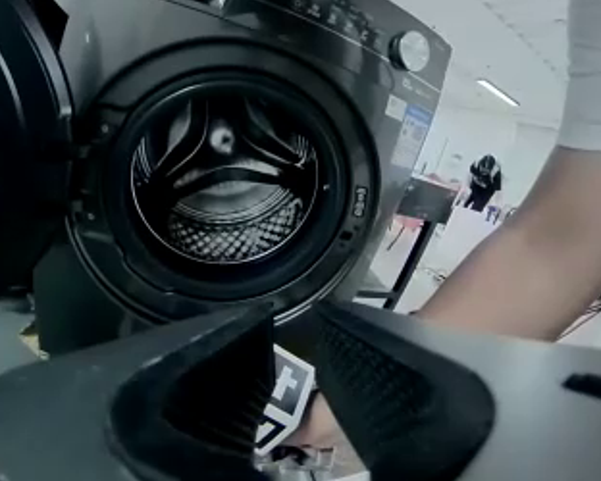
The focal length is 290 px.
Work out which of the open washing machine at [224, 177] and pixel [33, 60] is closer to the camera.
pixel [33, 60]
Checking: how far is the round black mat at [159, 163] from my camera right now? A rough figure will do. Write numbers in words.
not found
